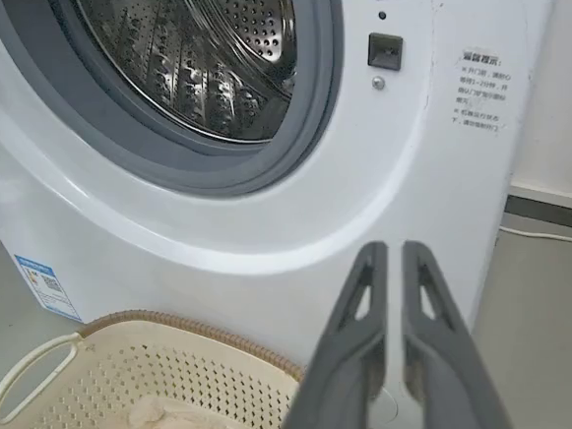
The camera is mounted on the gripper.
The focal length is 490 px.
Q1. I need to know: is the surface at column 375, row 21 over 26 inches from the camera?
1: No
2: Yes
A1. 1

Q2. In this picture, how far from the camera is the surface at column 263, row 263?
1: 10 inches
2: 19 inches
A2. 2

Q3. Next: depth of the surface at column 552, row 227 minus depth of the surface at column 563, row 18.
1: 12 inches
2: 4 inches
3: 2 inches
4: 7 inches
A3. 4

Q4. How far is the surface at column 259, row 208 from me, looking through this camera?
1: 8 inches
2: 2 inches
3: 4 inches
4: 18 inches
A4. 4

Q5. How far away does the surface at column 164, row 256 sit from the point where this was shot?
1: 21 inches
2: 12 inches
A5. 1

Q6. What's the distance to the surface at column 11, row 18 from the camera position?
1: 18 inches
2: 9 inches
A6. 1

